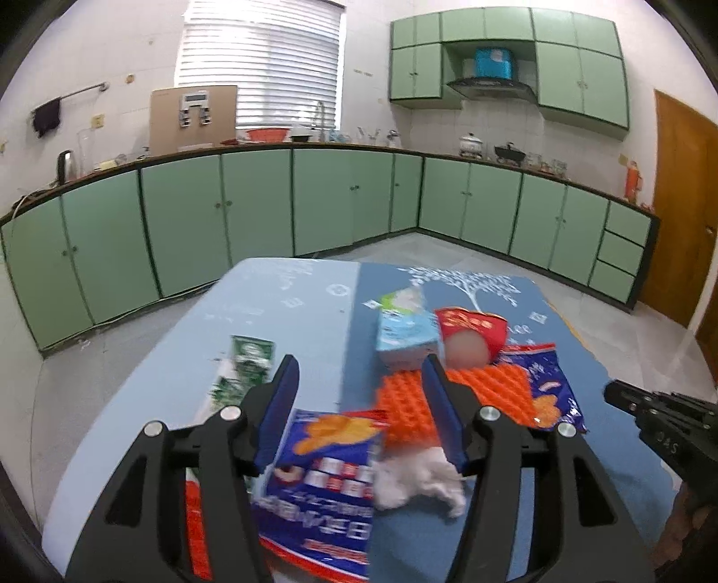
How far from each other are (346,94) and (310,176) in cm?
123.5

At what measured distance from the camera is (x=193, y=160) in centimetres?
107.5

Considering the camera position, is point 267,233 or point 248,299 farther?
point 267,233

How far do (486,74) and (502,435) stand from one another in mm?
2882

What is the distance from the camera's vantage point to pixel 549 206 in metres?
1.68

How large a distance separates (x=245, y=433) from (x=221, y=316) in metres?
0.29

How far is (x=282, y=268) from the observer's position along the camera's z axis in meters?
0.46

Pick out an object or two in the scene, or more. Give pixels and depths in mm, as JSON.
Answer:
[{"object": "blue snack bag", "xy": [323, 485], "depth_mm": 113}]

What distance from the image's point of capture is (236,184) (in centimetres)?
130.2

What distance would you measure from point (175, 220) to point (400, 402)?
4.703 ft

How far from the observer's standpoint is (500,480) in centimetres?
4.7

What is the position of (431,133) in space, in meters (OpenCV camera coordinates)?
(0.793, -1.838, 2.703)

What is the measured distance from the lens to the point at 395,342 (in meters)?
0.23

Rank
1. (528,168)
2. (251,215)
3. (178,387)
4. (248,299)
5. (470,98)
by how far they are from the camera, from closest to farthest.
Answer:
(178,387)
(248,299)
(251,215)
(528,168)
(470,98)

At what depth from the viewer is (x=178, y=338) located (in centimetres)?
27.6

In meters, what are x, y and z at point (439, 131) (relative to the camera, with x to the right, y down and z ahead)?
(0.863, -1.822, 2.625)

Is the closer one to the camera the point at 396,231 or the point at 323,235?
the point at 323,235

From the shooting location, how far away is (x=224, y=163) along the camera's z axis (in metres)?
1.20
